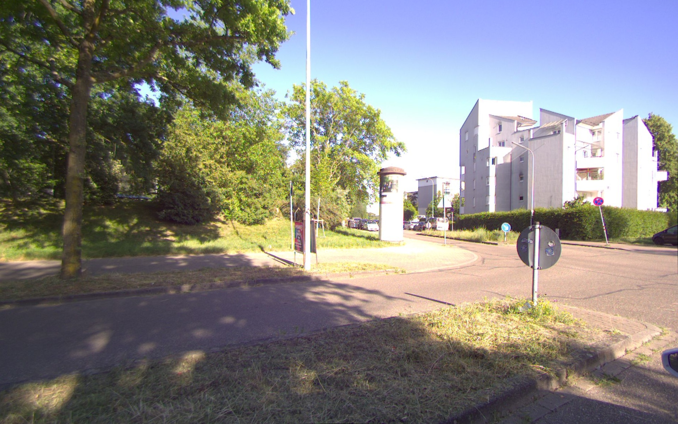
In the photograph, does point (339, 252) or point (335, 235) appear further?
point (335, 235)

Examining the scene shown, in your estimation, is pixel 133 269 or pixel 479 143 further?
pixel 479 143

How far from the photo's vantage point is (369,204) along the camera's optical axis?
33.1m

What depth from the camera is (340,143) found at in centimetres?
3248

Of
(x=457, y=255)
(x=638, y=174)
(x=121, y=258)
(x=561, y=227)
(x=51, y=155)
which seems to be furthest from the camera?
(x=638, y=174)

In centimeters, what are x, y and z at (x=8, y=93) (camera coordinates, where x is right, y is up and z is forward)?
(-896, 312, 936)

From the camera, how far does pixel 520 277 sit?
9.43 metres

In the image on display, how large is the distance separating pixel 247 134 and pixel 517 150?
4347 centimetres

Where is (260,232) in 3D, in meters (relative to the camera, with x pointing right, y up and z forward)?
(-4.65, -0.98, 19.91)

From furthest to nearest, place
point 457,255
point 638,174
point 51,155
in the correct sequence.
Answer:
point 638,174 → point 51,155 → point 457,255

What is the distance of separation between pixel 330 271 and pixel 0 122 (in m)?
11.9

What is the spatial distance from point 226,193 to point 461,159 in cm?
4729

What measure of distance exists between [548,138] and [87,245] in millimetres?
48589

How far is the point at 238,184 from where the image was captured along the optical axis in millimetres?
20835

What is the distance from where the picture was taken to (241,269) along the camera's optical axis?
9145mm

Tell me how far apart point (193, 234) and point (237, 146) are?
625 centimetres

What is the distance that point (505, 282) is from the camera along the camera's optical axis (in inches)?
327

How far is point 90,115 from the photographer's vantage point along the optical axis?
13.8m

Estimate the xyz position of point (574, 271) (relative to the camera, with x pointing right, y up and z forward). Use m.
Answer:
(7.03, -1.65, 10.50)

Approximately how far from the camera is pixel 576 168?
44.6 m

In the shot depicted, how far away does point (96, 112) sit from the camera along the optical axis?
1395cm

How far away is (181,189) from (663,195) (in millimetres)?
78149

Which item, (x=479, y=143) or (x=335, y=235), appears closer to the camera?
(x=335, y=235)
